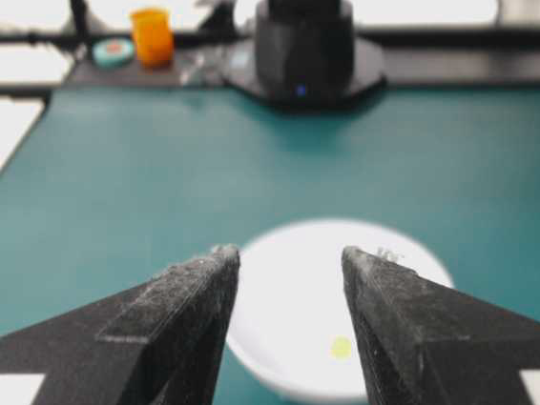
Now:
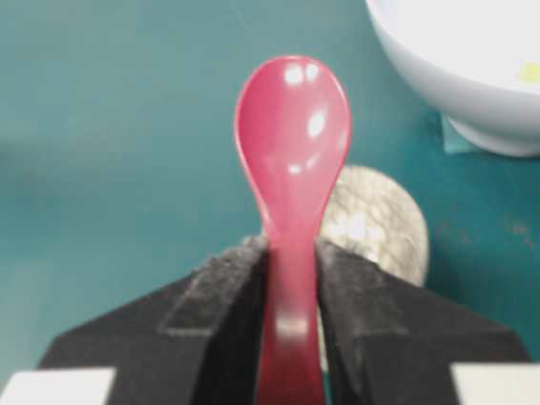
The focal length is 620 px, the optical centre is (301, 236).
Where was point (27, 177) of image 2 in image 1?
out of view
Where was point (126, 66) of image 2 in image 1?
[58, 313]
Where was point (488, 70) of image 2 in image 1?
[319, 333]
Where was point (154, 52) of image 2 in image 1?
[81, 301]
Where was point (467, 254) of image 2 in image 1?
out of view
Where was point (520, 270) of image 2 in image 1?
out of view
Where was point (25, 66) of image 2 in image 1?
out of view
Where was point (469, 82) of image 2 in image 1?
[273, 381]
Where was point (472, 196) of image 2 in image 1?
out of view
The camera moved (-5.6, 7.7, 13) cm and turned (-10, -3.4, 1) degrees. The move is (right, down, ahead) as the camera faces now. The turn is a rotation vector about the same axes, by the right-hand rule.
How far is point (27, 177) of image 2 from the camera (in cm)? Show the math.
Same point in image 1: out of view, so can't triangulate
Depth ≈ 30.6 cm
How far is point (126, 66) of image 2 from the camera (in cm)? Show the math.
Same point in image 1: (58, 313)
Lens distortion: small
Corrected for the turn = (58, 313) rotated by (10, 3.4, -1) degrees = (101, 208)
Parallax in y = 208 − 66 = 142 px
Pixels from centre = 208 − 236 = -28 px
Depth = (focal length × move down − pixels from centre × move ahead) ÷ parallax = (620 × 7.7 − (-28) × 13) ÷ 142 = (4774 − (-364)) ÷ 142 = 5138 ÷ 142 = 36.2 cm
